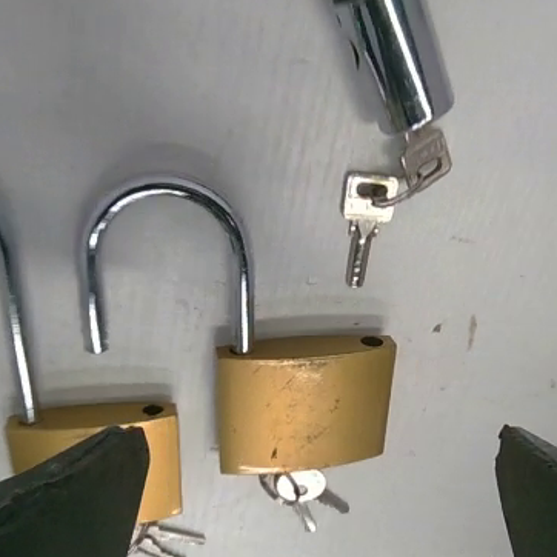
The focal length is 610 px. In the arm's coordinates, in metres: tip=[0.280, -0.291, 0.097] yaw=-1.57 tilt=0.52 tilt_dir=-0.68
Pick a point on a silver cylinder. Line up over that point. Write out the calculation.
Silver cylinder: at (386, 25)
Going straight down, the gripper lands at: (249, 324)
Gap right in the image ≈ 0.039 m
Gap up in the image ≈ 0.092 m
Image right, in the arm's axes = (cos(yaw), sin(yaw)) = (cos(-1.57), sin(-1.57)) = (0.001, -1.000)
Image up, in the arm's axes = (-sin(yaw), cos(yaw)) = (1.000, 0.001)
Move = gap right × image right + gap up × image up = 0.039 × (0.001, -1.000) + 0.092 × (1.000, 0.001) = (0.092, -0.039) m
New position = tip + move = (0.280, -0.291) + (0.092, -0.039) = (0.372, -0.330) m
Length of the move = √(0.092² + (-0.039)²) = 0.100 m
Already lined up (within 0.02 m)? 0.100 ≥ 0.02, so no
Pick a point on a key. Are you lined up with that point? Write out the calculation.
Key: at (366, 190)
Going straight down, the gripper lands at: (249, 324)
Gap right in the image ≈ 0.044 m
Gap up in the image ≈ 0.043 m
Image right, in the arm's axes = (cos(yaw), sin(yaw)) = (cos(-1.57), sin(-1.57)) = (0.001, -1.000)
Image up, in the arm's axes = (-sin(yaw), cos(yaw)) = (1.000, 0.001)
Move = gap right × image right + gap up × image up = 0.044 × (0.001, -1.000) + 0.043 × (1.000, 0.001) = (0.043, -0.044) m
New position = tip + move = (0.280, -0.291) + (0.043, -0.044) = (0.323, -0.335) m
Length of the move = √(0.043² + (-0.044)²) = 0.062 m
Lined up (within 0.02 m)? 0.062 ≥ 0.02, so no
